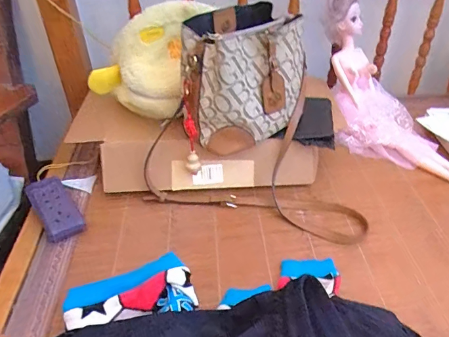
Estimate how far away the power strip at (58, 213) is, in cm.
61.0
